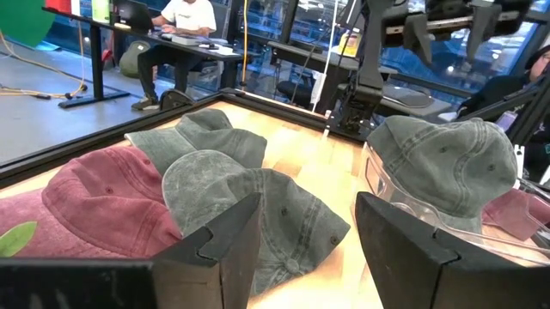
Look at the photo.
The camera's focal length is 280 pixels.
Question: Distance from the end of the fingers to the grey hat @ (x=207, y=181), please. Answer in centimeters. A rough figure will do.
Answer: 19 cm

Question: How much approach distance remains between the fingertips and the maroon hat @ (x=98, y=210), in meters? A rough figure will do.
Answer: 0.11 m

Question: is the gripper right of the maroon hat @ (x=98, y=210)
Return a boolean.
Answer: true

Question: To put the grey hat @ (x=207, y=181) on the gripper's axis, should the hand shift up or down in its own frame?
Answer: down

